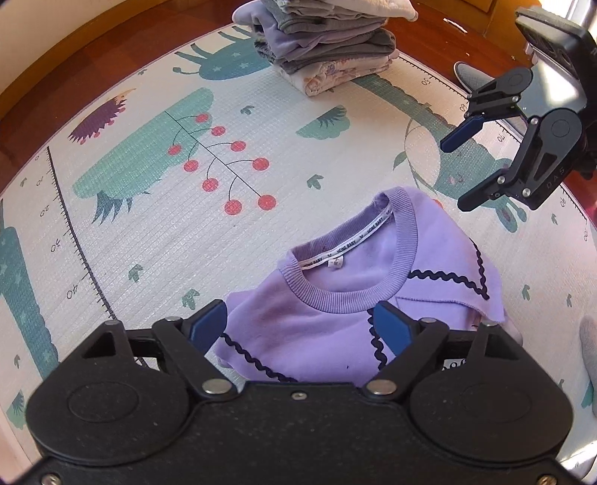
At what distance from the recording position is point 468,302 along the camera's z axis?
198mm

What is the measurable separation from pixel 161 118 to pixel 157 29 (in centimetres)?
55.7

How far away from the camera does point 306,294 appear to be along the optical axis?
23.9 centimetres

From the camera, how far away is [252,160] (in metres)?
0.40

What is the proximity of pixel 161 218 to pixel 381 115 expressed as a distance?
397 millimetres

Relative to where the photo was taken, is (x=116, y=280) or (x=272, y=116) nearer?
(x=116, y=280)

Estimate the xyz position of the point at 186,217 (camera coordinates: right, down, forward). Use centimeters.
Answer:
(-15.2, -3.4, 35.8)

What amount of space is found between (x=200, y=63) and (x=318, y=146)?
1.240 feet

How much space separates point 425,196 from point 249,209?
0.22 metres

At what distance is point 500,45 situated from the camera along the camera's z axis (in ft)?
2.24

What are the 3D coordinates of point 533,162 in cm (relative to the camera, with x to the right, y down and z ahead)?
(18.2, -6.1, 15.1)

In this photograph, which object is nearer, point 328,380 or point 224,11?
point 328,380

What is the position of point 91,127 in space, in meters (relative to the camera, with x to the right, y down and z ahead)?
(-0.446, -0.245, 0.439)

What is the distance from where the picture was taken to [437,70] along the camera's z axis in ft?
1.73

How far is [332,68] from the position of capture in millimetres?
423

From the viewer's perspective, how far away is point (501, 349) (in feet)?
0.23

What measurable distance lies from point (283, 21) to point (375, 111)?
22.7 centimetres

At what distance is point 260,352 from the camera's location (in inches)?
8.43

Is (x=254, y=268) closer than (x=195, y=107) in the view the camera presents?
Yes

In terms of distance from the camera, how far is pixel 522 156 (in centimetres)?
15.4

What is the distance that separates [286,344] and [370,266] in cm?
12.2

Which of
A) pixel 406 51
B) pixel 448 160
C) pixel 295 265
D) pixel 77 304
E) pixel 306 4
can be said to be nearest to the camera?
pixel 295 265

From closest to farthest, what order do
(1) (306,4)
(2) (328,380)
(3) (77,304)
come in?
(2) (328,380) → (1) (306,4) → (3) (77,304)
